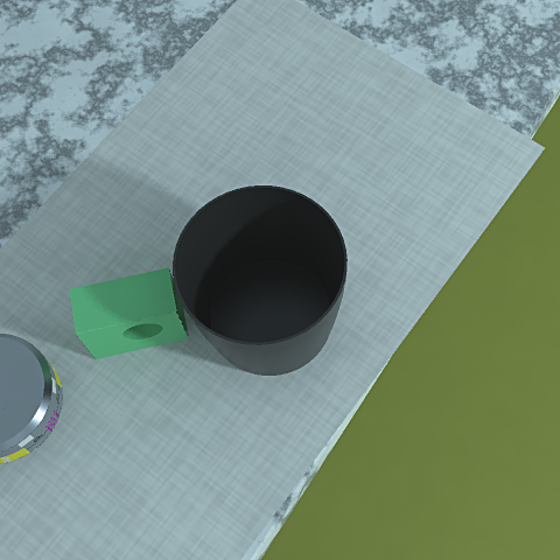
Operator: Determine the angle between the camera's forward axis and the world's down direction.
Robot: 23 deg.
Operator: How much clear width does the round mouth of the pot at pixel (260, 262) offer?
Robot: 10.8 cm.
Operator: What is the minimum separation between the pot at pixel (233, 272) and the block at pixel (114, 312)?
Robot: 0.9 cm.
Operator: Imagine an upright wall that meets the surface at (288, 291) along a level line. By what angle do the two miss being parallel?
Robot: 90 deg.
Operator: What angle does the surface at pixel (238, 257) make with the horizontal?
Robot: 82 deg.
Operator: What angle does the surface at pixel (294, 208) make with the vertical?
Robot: 4 deg.
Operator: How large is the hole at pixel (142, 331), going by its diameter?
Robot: 2.7 cm.
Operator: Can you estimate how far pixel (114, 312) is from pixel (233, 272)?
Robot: 10.1 cm.
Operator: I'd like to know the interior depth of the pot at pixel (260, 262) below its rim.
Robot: 9.3 cm.
